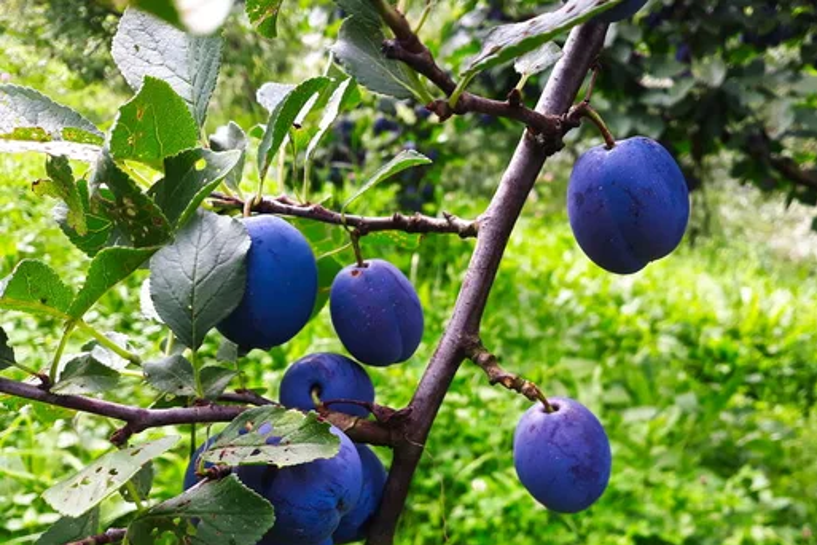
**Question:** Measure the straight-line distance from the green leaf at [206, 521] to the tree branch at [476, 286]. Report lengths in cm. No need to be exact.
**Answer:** 11

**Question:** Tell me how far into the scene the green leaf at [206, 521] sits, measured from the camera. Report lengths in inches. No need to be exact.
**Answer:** 13

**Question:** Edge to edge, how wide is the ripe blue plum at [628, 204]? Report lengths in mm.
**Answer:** 41

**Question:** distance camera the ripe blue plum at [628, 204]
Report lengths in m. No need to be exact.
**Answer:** 0.38

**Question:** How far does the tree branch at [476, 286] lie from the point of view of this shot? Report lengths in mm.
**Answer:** 363

